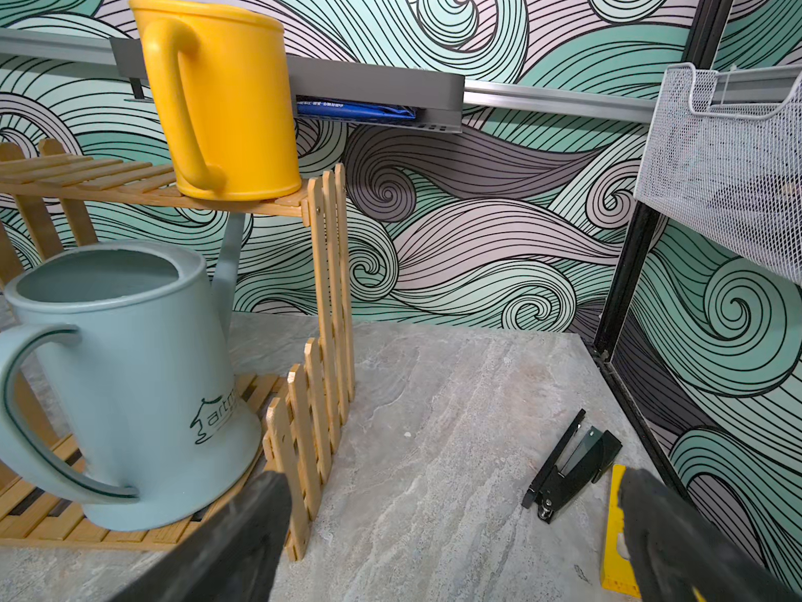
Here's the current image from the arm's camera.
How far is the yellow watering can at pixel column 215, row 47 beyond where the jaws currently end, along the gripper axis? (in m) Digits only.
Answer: 0.21
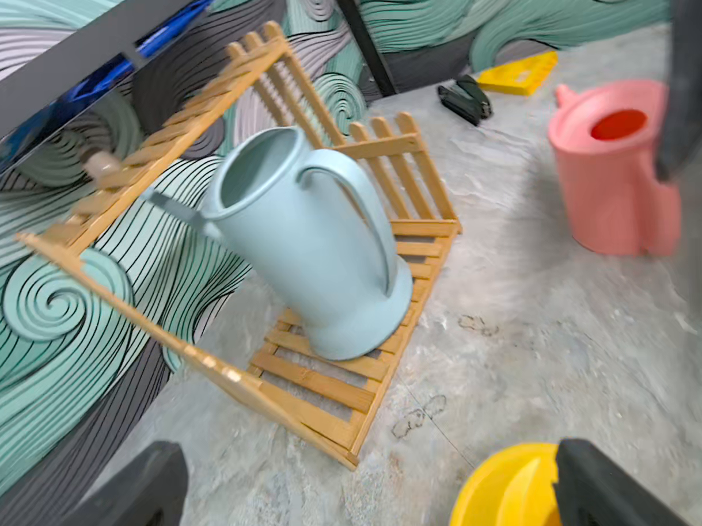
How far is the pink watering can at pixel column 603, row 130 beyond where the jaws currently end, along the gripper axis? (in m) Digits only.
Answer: 0.28
